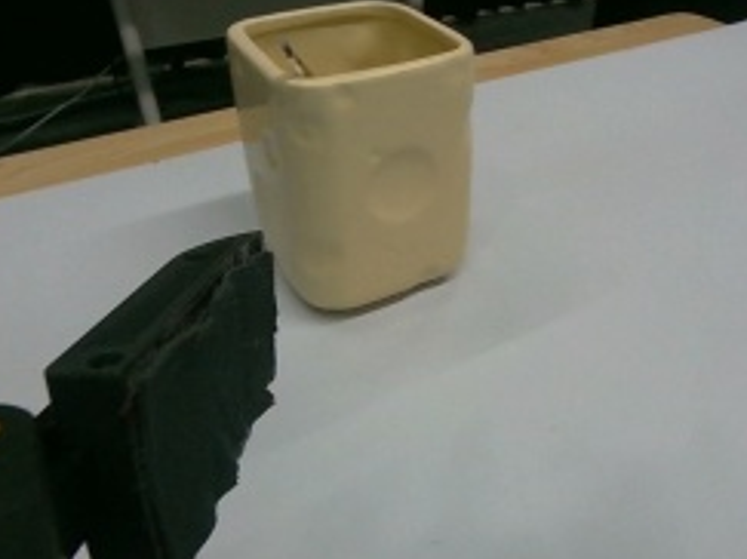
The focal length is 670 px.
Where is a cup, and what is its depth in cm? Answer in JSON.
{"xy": [355, 152], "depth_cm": 24.7}
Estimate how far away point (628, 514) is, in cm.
22.3
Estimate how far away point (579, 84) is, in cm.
51.8
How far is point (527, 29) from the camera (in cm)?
246.7
